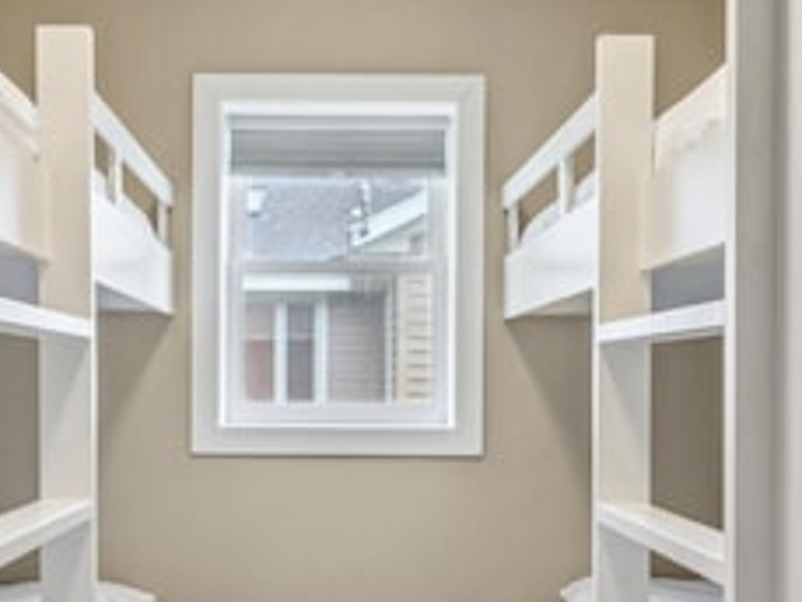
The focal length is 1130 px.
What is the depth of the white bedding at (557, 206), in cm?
275.8
